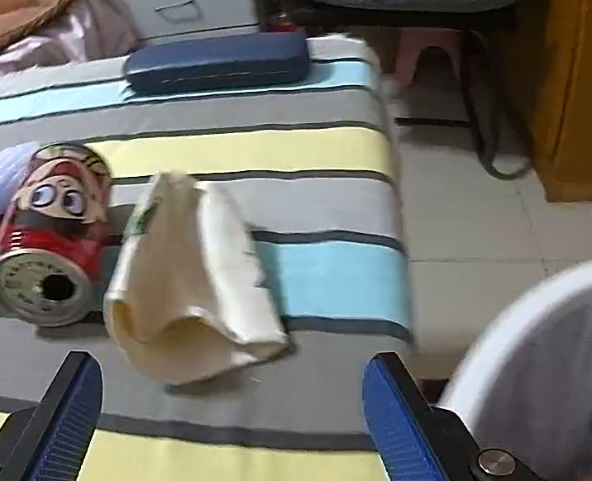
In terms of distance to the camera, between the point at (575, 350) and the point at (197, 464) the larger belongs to the point at (575, 350).
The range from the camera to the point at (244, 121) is 323 mm.
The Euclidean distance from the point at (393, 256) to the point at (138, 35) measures 1083 mm.
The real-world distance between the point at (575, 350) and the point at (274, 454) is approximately 149 mm.
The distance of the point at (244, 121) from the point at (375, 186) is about 107 mm.
